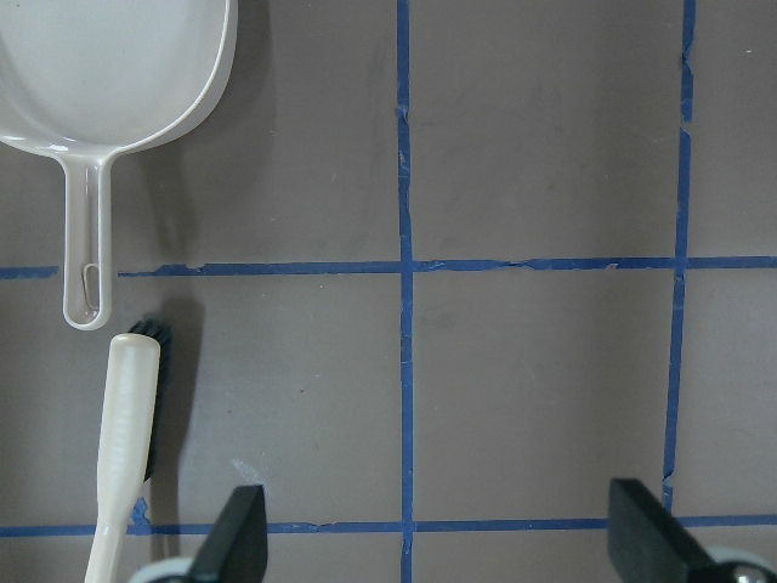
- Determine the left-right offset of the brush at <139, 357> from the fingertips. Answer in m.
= left by 0.210
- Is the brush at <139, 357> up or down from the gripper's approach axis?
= down
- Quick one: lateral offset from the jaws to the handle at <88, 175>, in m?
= left by 0.233
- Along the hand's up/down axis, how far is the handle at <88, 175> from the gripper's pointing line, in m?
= up by 0.114
